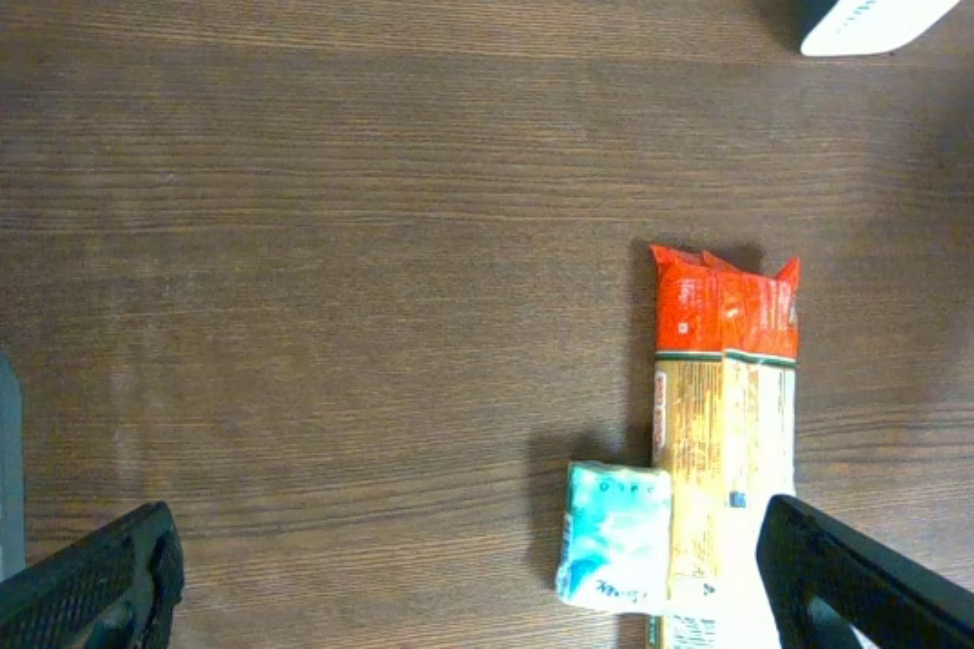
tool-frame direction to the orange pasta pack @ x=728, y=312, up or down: down
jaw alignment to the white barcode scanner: 0.25 metres right and 0.08 metres up
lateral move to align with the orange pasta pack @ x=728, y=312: 0.14 metres right
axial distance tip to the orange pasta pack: 0.23 metres
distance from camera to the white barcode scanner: 0.37 metres
